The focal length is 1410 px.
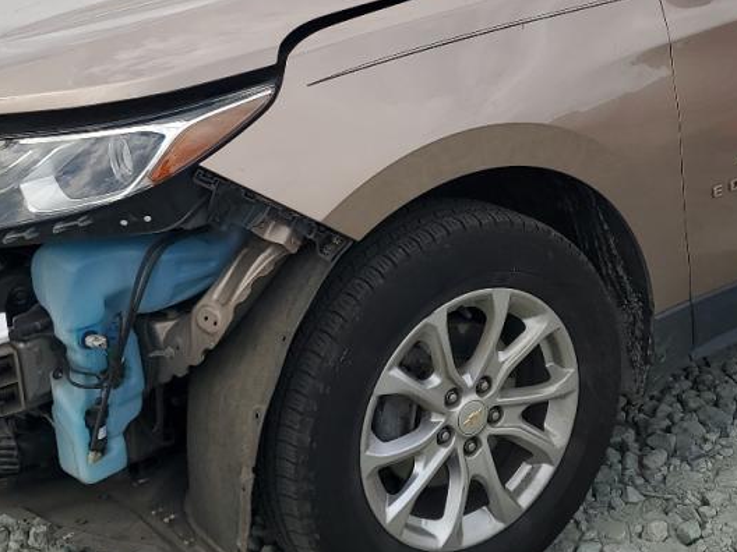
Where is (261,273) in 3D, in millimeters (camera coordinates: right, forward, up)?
(-186, 2559, 6)

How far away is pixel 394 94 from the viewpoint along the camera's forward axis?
8.58 ft

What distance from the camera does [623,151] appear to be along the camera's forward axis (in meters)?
2.86

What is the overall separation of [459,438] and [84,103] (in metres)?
0.98

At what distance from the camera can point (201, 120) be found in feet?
8.19

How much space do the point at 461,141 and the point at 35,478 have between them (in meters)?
1.07

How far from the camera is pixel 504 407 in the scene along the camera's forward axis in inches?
114

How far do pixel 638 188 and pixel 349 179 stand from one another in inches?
27.7

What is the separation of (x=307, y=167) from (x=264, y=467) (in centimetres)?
59

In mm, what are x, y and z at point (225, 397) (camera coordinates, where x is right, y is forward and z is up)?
(-256, 2667, -220)

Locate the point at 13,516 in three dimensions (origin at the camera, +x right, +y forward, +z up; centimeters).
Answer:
(-67, 287, -45)

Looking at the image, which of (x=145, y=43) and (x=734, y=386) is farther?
(x=734, y=386)

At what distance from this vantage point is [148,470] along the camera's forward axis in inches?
114

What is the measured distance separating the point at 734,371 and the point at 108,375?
1991 mm

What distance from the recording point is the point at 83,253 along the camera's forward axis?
2.56m

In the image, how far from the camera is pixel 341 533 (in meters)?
2.74

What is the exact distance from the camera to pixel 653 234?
299 cm

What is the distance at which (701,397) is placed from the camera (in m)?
3.81

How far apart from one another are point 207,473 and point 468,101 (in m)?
0.85

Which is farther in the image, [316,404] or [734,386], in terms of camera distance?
[734,386]

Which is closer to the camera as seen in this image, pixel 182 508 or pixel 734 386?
pixel 182 508
